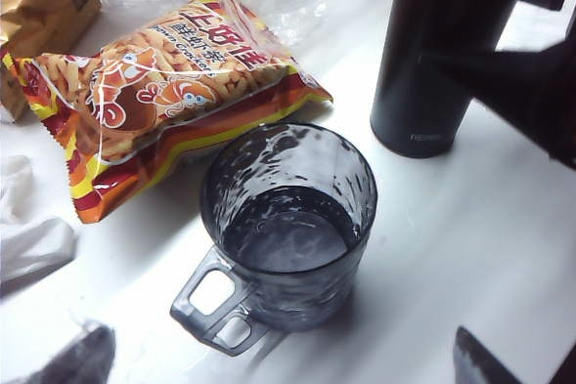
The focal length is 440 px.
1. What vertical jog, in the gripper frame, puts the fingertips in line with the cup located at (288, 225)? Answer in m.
You'd move 0.084 meters down.
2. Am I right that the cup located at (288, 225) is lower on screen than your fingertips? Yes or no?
No.
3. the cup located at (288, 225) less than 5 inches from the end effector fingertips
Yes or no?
No.
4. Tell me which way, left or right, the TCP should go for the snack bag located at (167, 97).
Confirmed: left.
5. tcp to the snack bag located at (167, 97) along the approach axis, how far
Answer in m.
Roughly 0.181 meters ahead of the tips.
